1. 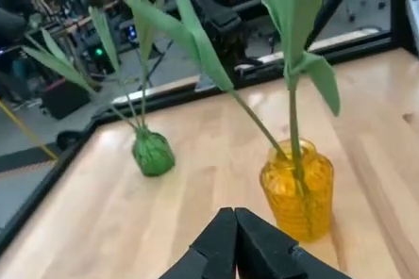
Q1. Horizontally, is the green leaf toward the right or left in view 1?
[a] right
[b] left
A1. b

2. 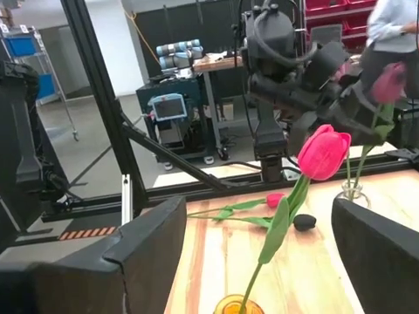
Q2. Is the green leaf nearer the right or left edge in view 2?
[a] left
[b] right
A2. b

